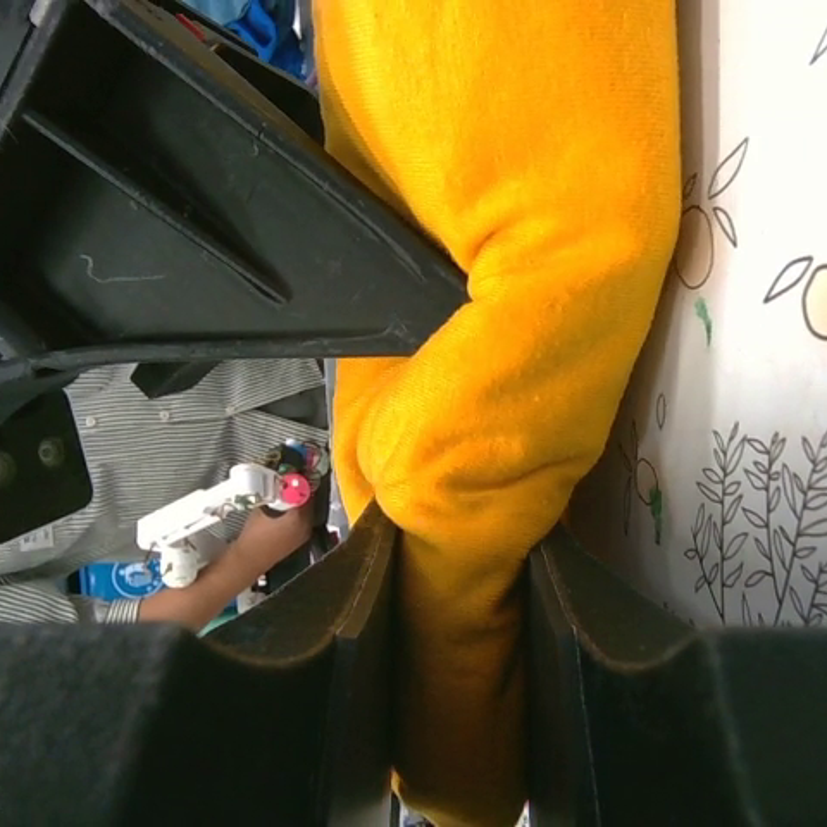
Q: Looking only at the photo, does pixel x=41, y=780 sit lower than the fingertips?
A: Yes.
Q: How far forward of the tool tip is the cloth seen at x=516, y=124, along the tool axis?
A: Approx. 0.01 m.
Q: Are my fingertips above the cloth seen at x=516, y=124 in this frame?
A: No.
